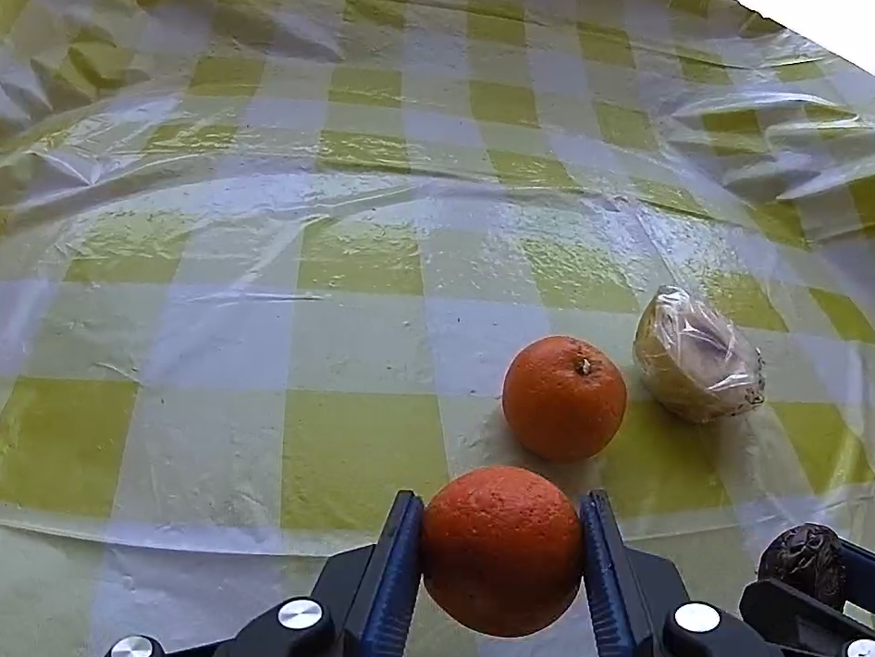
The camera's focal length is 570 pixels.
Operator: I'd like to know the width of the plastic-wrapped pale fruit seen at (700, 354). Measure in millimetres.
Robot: Approximately 60 millimetres.
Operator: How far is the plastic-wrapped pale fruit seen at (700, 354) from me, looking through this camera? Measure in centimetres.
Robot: 22.5 centimetres, roughly.
